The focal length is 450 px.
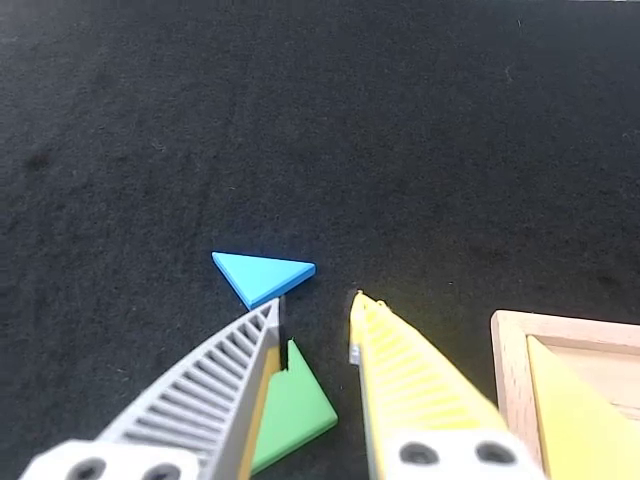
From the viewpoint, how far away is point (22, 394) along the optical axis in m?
0.15

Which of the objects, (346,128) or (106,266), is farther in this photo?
(346,128)

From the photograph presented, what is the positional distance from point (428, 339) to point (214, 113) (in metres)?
0.16

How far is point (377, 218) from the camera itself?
197 mm

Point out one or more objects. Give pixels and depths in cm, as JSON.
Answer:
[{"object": "light blue triangle", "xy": [264, 275], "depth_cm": 17.2}]

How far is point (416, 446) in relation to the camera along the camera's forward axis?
0.249 ft

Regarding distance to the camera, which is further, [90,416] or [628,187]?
[628,187]

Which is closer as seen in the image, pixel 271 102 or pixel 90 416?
pixel 90 416

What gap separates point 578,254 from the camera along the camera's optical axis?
0.18 metres

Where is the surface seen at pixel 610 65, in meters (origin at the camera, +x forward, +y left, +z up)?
(0.259, -0.172, 0.096)

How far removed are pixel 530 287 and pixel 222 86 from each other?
18.8 centimetres

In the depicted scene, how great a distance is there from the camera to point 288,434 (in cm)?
13.7

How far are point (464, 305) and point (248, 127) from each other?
13.7 cm

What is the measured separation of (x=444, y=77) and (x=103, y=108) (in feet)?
0.62

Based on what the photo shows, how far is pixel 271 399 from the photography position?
144 mm

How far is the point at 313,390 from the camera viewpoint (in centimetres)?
14.5

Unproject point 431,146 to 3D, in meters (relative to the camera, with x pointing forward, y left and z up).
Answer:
(0.223, -0.060, 0.043)

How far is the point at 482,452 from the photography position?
2.96 inches
